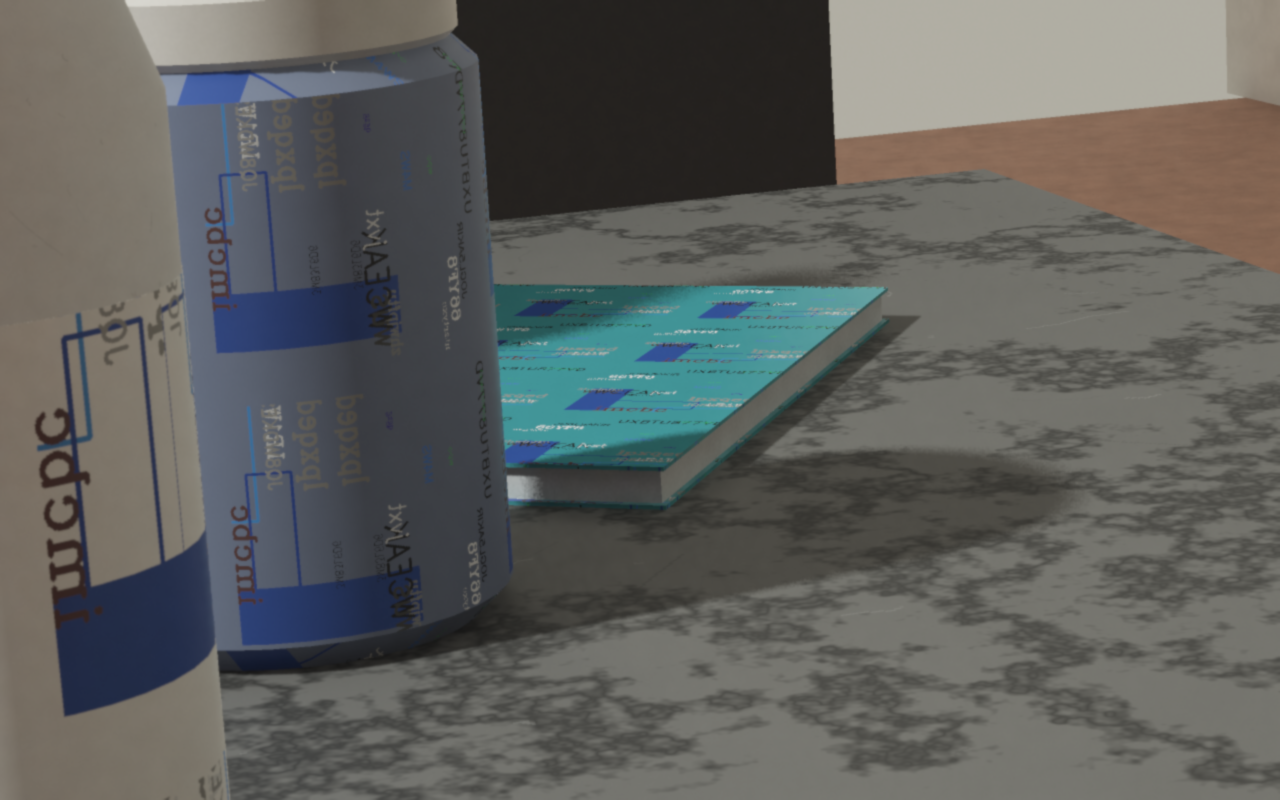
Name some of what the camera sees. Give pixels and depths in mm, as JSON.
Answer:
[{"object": "jar", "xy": [336, 321], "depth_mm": 622}]

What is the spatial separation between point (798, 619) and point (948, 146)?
4856mm

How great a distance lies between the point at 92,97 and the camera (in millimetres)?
397

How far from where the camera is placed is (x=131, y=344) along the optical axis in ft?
1.33

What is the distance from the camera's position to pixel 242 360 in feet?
2.03

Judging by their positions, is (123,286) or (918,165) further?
(918,165)

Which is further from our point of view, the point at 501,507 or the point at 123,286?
the point at 501,507

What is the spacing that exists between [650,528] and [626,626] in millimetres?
73

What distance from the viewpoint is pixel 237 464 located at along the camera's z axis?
62.4 cm

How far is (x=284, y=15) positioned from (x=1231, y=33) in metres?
5.37

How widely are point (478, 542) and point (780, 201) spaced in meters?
0.49

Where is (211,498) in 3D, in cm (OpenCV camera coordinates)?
(-8.1, 1.9, 62.7)

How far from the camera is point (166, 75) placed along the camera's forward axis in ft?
2.02

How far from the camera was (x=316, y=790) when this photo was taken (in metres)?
0.57

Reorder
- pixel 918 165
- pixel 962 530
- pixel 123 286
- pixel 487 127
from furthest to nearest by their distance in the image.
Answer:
pixel 918 165 → pixel 487 127 → pixel 962 530 → pixel 123 286

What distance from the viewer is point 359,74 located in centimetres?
61.8

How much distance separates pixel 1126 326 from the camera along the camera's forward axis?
2.956ft

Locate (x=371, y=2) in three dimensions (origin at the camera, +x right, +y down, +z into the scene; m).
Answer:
(-0.050, -0.074, 0.619)
